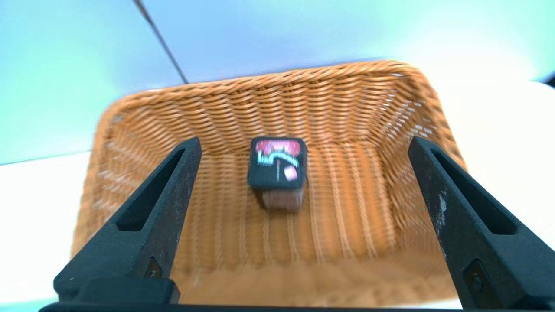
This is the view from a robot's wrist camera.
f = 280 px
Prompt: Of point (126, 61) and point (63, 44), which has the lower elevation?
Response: point (126, 61)

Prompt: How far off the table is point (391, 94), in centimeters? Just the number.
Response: 6.3

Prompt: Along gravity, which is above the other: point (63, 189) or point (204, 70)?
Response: point (204, 70)

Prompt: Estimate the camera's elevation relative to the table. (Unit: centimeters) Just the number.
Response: 28.8

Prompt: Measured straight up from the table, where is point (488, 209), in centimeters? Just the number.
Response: 20.3

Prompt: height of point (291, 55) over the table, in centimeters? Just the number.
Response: 10.4

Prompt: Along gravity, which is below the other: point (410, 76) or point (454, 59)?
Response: point (454, 59)

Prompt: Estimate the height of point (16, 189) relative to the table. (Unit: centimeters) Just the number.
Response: 0.0

